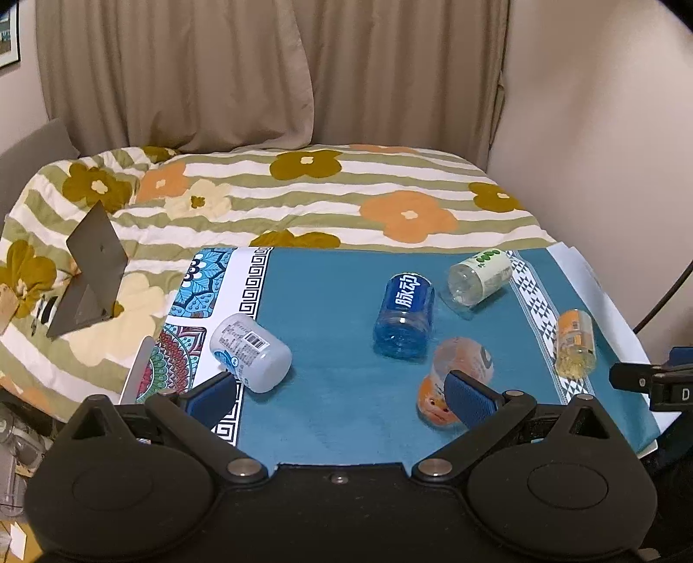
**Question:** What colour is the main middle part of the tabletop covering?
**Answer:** Teal blue

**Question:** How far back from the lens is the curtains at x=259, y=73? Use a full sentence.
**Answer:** The z-distance from the camera to the curtains at x=259, y=73 is 1.062 m.

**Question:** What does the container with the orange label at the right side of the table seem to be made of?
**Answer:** Clear plastic

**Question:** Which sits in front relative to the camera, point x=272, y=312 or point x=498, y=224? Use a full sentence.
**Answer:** Weighing point x=272, y=312 against point x=498, y=224 for camera distance, the nearer is point x=272, y=312.

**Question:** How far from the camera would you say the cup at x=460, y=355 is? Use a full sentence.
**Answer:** The scene depth at the cup at x=460, y=355 is 0.278 m.

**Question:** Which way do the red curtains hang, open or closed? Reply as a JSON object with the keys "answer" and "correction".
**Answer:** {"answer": "closed", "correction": "The curtains are brownish beige, not red."}

